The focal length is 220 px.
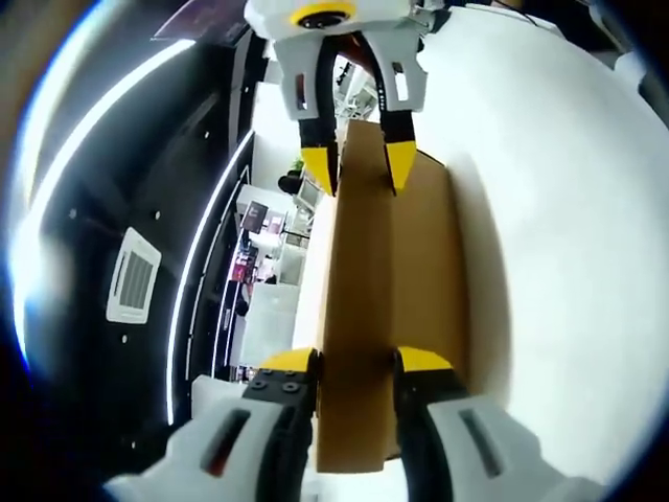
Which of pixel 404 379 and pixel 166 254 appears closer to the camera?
pixel 404 379

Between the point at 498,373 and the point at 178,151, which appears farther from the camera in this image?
the point at 178,151

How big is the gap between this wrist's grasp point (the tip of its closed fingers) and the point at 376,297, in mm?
32

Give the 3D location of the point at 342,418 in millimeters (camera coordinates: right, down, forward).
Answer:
(-4, 91, 97)

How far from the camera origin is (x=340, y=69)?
10.880 ft

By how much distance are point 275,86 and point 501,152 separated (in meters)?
5.552

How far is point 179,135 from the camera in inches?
79.94

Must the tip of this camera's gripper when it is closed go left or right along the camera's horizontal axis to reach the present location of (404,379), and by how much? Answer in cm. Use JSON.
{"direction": "right", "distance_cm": 2.5}

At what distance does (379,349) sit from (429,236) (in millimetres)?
107

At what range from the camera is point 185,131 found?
2136mm

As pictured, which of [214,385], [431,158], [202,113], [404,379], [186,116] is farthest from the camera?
[214,385]

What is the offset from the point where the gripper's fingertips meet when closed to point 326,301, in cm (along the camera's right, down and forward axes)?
(-1.0, -2.3, 0.0)

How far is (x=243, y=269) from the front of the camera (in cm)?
311.9

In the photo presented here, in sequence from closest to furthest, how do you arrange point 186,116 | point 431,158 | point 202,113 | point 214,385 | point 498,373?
1. point 498,373
2. point 431,158
3. point 186,116
4. point 202,113
5. point 214,385

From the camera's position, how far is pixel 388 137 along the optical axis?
0.136 meters

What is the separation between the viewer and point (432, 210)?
19.6cm

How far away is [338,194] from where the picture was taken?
0.520ft

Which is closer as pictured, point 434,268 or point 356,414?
point 356,414

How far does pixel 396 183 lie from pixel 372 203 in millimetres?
27

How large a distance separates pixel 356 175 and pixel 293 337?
1030 mm

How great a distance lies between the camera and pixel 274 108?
421.7 cm

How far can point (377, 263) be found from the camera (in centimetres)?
14.2

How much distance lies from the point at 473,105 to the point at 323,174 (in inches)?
8.95

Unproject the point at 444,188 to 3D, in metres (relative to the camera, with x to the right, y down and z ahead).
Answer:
(0.107, -0.074, 0.220)

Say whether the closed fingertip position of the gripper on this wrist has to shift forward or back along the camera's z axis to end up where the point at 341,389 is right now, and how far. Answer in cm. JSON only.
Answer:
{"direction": "back", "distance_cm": 2.0}

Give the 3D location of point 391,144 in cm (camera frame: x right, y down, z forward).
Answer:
(3.0, -7.7, 13.9)

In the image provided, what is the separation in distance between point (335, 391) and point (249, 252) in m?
3.505
